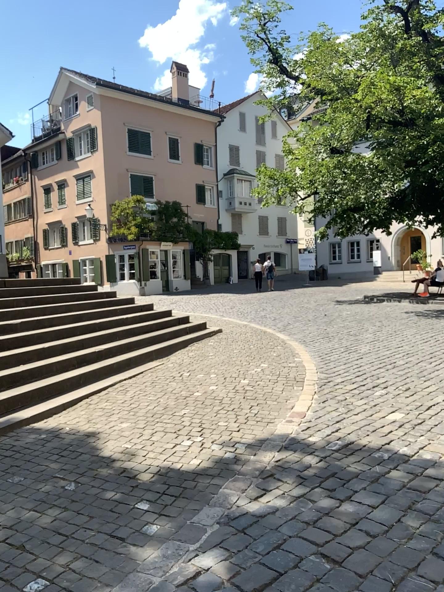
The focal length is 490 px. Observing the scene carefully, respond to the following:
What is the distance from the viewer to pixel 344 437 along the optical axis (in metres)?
4.18

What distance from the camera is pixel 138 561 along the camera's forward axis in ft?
8.38

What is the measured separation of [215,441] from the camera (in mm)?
4188

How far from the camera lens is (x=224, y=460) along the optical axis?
3807 mm

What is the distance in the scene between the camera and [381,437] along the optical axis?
415cm

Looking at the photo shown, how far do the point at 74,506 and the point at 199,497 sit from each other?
789mm

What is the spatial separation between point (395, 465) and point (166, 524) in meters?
1.71

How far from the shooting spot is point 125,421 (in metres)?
4.68

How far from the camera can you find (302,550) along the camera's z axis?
2578mm

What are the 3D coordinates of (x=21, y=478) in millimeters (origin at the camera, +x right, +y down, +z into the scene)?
(-1433, 1308, 3508)

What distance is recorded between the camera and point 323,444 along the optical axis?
405 centimetres

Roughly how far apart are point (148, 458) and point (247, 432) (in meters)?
0.95

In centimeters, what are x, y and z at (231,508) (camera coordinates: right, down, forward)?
(5, 133, 306)

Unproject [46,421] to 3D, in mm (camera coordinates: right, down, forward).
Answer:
(-1673, 1199, 4684)

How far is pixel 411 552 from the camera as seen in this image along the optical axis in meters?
2.52
